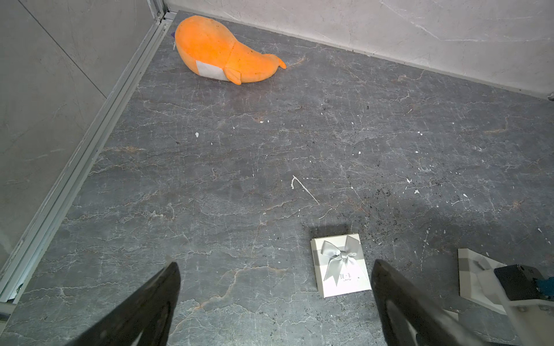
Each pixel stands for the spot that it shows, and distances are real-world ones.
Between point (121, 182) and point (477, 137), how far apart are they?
77.6cm

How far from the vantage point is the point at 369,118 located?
449mm

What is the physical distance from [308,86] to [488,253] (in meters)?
0.474

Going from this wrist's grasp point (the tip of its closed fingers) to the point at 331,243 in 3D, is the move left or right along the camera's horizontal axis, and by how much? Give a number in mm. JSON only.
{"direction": "right", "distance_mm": 85}

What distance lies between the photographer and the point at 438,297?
0.323m

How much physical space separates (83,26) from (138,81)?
0.113 meters

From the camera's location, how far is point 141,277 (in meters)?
0.281

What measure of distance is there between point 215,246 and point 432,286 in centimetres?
37.1

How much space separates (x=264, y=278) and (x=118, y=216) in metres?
0.249

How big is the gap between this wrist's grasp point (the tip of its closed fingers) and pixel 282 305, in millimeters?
245

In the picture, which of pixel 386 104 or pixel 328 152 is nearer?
pixel 328 152

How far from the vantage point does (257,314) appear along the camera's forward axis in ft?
0.928

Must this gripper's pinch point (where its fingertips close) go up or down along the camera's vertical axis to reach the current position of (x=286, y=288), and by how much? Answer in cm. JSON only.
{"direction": "down", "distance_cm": 12.8}

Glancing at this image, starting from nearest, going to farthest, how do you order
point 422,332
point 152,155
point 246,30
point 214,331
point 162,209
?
1. point 422,332
2. point 214,331
3. point 162,209
4. point 152,155
5. point 246,30

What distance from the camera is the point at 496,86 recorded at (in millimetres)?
564

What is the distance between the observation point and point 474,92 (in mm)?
537

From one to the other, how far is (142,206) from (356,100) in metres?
0.485

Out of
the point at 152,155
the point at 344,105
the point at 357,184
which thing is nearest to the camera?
the point at 152,155

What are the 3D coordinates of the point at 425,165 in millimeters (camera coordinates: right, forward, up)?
(324, 422, -1)

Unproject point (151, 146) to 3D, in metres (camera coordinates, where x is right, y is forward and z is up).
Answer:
(-0.229, 0.357, 0.032)

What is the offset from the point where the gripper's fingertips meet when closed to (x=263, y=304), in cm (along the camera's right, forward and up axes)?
(-2.0, 19.3, -14.4)

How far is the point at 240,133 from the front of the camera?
39.1cm

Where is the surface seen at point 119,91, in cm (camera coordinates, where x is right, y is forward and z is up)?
(-34.7, 42.7, 15.3)

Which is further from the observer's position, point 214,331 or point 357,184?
point 357,184

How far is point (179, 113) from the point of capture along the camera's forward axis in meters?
0.389

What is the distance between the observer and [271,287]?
0.298 meters

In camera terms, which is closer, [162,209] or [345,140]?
[162,209]
